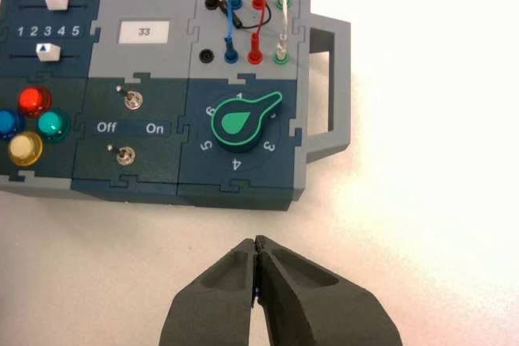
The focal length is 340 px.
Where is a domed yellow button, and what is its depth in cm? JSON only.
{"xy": [26, 146], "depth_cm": 30.9}
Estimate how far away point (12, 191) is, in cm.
34.1
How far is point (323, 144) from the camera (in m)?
0.292
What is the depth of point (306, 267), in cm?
10.3
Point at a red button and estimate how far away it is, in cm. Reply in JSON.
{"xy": [36, 95], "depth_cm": 31.7}
